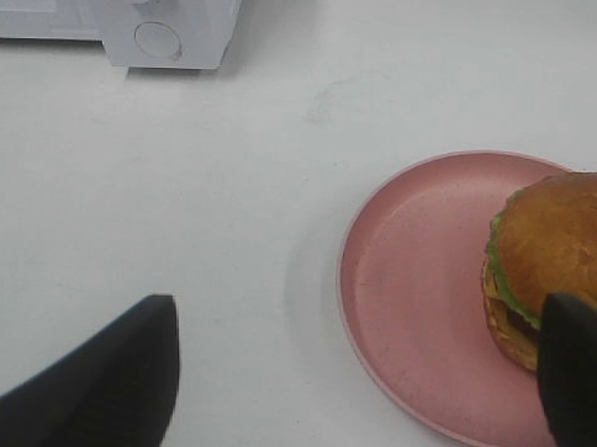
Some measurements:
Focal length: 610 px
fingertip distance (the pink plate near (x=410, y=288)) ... 0.271 meters.
